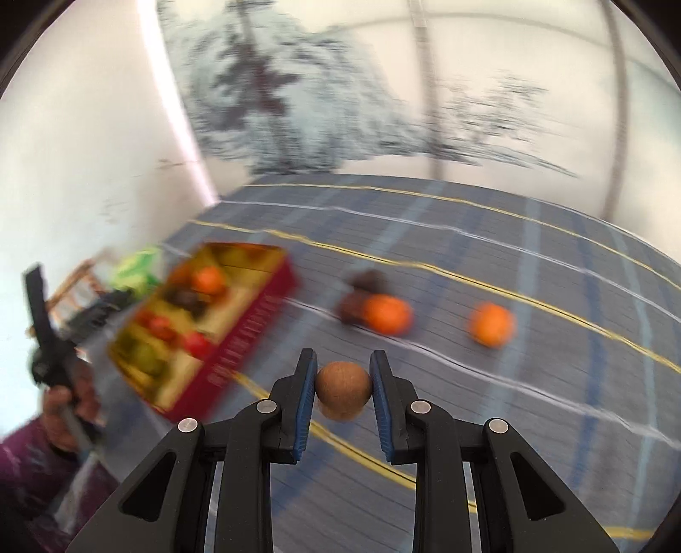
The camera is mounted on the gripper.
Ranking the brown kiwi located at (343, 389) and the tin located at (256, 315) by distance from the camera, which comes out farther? the tin
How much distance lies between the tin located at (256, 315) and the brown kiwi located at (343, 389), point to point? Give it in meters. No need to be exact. 0.19 m
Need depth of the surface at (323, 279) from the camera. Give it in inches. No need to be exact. 13 in
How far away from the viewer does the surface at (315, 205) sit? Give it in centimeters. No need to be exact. 51 cm
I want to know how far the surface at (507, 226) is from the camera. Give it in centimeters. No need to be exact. 35 cm
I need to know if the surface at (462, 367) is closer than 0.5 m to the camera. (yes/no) yes
